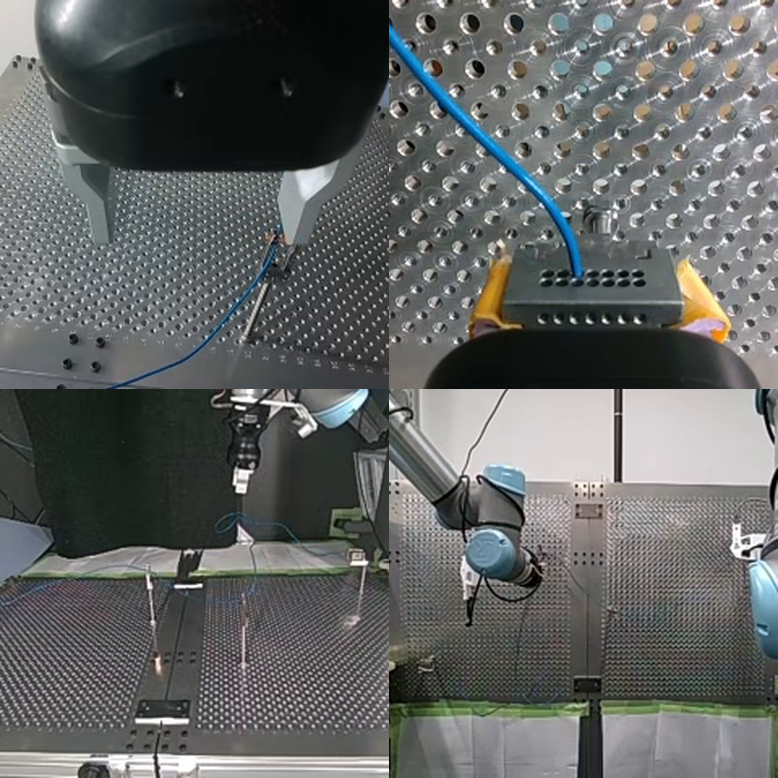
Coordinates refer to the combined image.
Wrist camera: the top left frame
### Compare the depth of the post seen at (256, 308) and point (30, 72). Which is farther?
Point (30, 72) is more distant.

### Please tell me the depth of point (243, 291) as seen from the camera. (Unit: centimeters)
Around 63.2 cm.

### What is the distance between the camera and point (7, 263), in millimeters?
It's roughly 601 mm from the lens.

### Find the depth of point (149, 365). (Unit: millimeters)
I'd say 526 mm.

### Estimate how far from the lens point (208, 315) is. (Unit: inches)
Its depth is about 23.3 in.

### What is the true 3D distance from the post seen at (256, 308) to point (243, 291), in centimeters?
My estimate is 9.0 cm.

